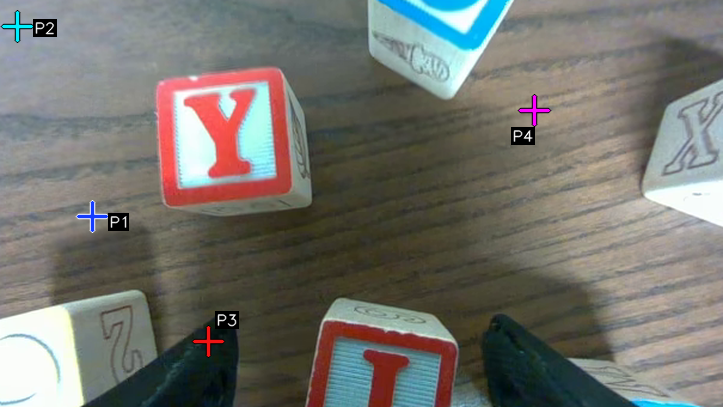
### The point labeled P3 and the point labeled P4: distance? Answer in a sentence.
It comes to 108 mm.

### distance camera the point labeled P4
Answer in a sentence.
I'd estimate 117 mm.

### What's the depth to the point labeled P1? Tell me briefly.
Depth: 117 mm.

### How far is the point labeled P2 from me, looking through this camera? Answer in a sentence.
The point labeled P2 sits about 124 mm away.

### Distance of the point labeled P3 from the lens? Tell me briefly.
Looks like 82 mm.

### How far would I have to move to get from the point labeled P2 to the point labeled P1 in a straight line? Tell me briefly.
69 mm

